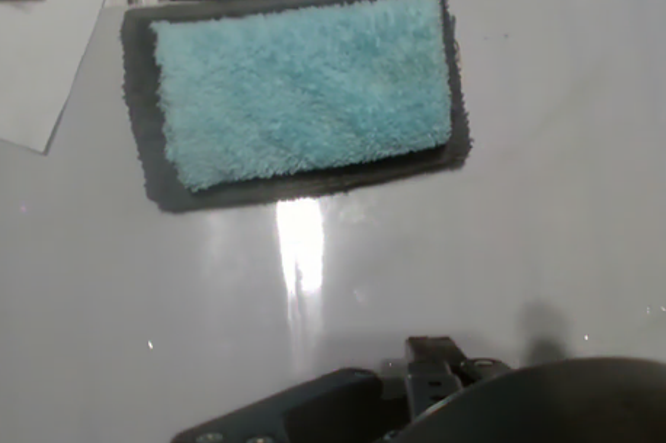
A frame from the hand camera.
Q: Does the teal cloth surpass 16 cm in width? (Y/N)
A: N
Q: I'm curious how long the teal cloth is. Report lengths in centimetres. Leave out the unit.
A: 14.4
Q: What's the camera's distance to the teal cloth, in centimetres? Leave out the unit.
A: 33.5
